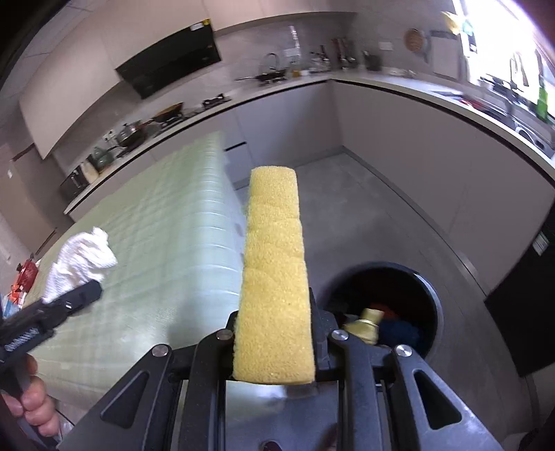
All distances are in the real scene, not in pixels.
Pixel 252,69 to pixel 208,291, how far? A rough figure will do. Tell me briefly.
About 223 cm apart.

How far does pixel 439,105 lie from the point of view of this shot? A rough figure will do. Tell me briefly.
Pixel 439,105 sits about 62 cm away.

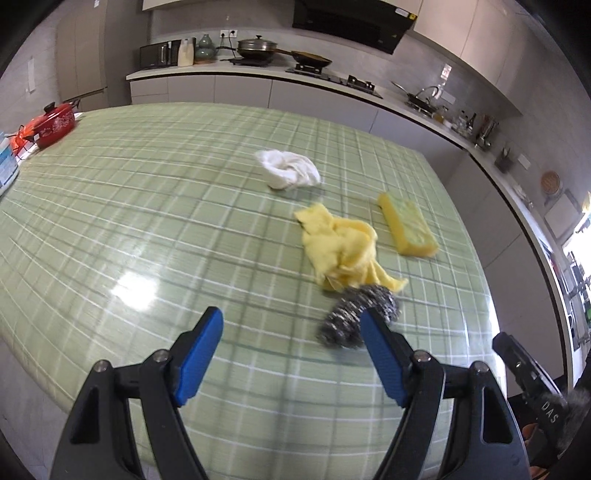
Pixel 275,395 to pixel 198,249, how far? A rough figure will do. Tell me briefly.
About 16 cm apart.

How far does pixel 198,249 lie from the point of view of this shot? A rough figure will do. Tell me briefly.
Pixel 198,249 sits about 22 cm away.

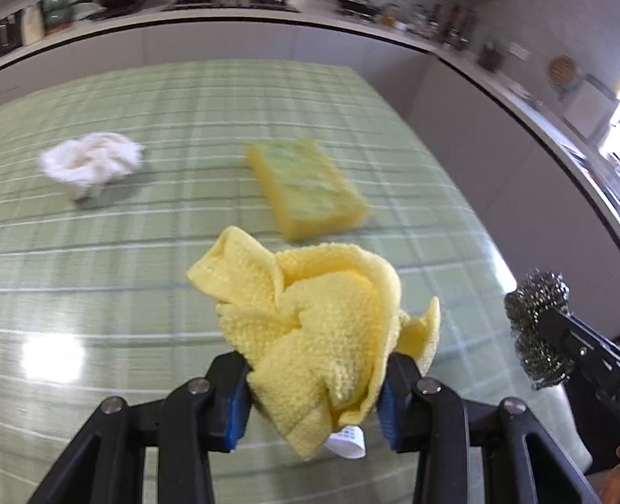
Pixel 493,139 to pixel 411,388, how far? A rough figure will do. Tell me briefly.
About 154 cm apart.

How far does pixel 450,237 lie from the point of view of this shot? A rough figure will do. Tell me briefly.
Pixel 450,237 sits about 25 cm away.

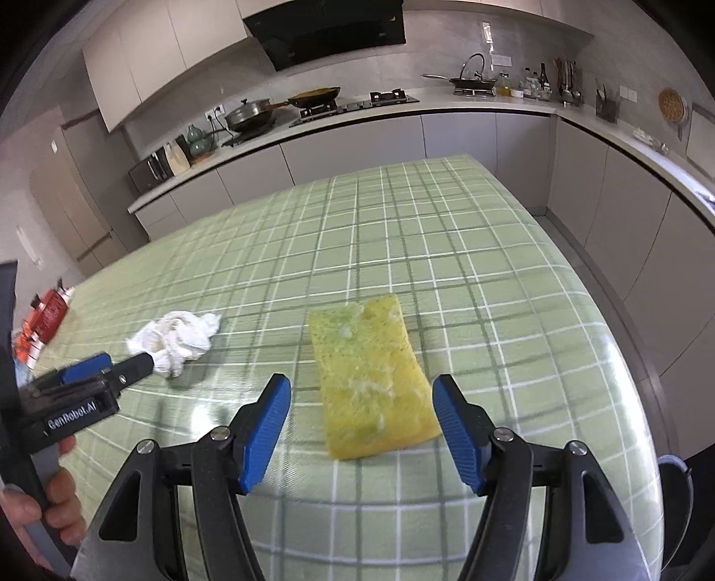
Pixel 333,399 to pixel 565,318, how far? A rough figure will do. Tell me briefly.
About 18 cm apart.

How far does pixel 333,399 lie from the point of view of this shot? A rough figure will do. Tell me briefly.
Pixel 333,399 sits about 15 cm away.

